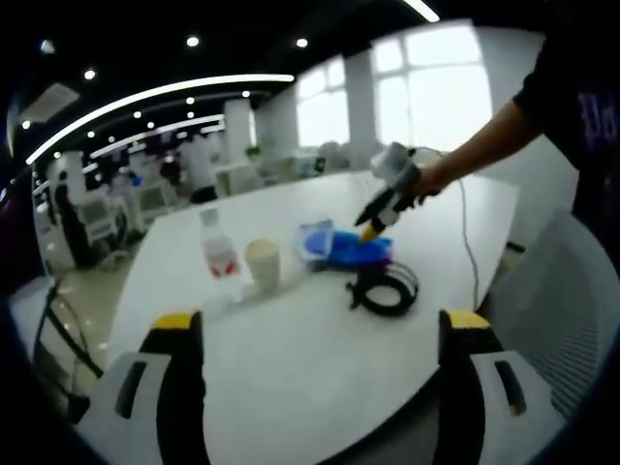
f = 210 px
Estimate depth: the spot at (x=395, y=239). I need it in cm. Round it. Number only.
52
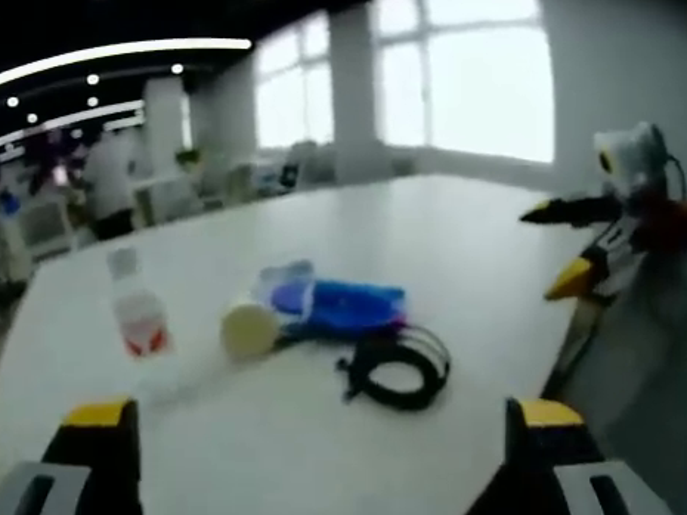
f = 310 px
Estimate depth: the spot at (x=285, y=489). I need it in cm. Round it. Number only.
20
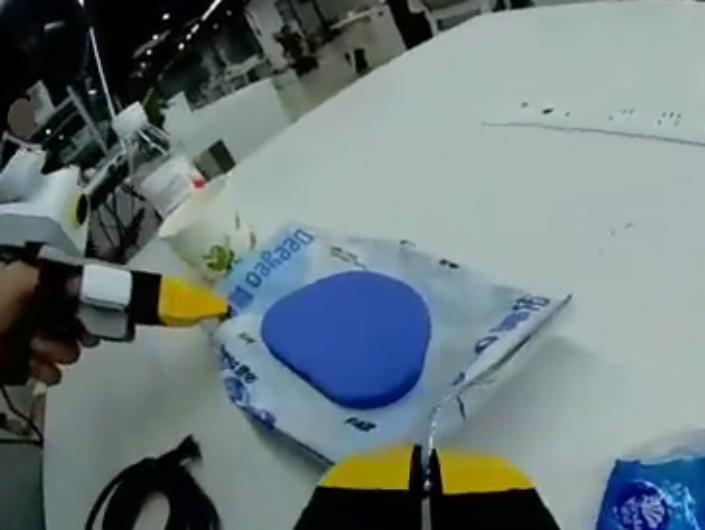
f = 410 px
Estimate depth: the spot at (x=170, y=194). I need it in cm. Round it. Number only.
33
